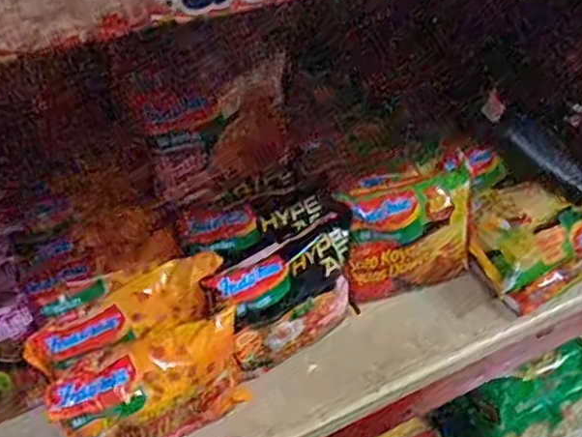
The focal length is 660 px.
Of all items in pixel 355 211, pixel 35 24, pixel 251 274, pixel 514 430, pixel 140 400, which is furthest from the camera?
pixel 514 430

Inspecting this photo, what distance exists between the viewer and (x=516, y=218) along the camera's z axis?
571 mm

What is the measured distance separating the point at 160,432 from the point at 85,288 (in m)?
0.118

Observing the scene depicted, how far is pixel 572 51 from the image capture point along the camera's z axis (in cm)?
58.4

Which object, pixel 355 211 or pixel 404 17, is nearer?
pixel 355 211

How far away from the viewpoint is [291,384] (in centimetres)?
54.2

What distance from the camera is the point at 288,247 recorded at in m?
0.499

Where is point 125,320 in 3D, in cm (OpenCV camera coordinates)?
(-11.7, 7.2, 46.2)

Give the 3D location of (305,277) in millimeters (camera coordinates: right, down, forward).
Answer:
(11, 46, 507)

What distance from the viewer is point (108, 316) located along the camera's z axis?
46.2cm

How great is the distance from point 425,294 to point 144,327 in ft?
0.837

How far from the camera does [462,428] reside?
877 millimetres

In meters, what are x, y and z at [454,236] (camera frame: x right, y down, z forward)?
(0.141, 0.015, 0.566)

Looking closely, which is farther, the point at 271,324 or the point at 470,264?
the point at 470,264

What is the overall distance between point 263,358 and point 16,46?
0.355 metres

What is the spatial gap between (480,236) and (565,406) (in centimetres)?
42.4

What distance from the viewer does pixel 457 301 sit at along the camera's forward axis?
0.586m

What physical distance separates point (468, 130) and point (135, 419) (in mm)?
379

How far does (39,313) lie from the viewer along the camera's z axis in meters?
0.474

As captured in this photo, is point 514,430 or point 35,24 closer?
point 35,24

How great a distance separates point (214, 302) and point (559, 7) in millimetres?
393

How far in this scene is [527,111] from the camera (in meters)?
0.589

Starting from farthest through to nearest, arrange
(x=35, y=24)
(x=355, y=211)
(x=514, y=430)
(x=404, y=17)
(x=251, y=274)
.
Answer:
(x=514, y=430), (x=404, y=17), (x=355, y=211), (x=251, y=274), (x=35, y=24)
